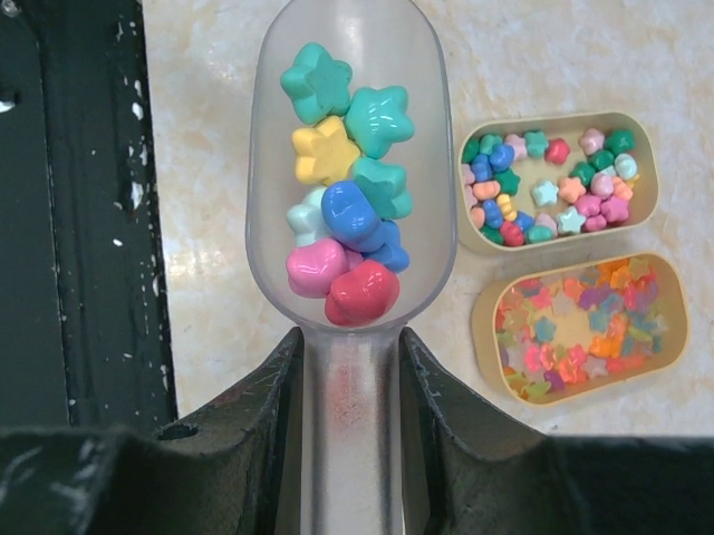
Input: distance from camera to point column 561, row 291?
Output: roughly 16.3 in
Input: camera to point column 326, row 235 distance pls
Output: roughly 4.9 in
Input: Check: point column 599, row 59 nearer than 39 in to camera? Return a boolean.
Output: true
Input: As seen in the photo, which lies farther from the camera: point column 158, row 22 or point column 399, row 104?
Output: point column 158, row 22
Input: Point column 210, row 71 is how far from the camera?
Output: roughly 14.3 in
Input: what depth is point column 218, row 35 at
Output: roughly 14.4 in
